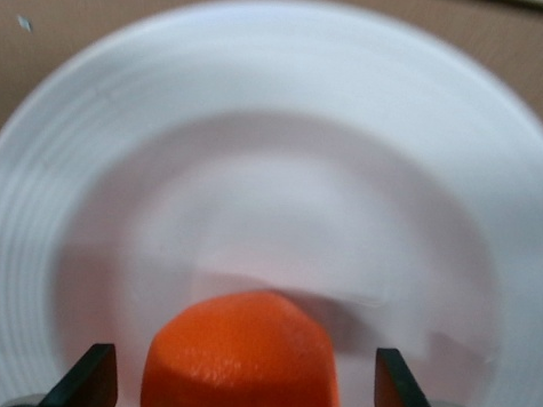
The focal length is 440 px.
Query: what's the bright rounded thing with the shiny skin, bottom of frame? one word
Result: Orange
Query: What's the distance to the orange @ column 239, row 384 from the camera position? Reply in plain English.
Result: The camera sees the orange @ column 239, row 384 at a depth of 5.3 inches.
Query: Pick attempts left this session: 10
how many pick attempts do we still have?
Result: 10 attempts left
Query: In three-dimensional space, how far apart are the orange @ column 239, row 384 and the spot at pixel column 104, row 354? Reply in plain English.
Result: The Euclidean distance from the orange @ column 239, row 384 to the spot at pixel column 104, row 354 measures 1.8 inches.
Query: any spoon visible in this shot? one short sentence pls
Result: No, there's no spoon in view.
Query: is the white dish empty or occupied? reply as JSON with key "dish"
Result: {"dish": "occupied"}
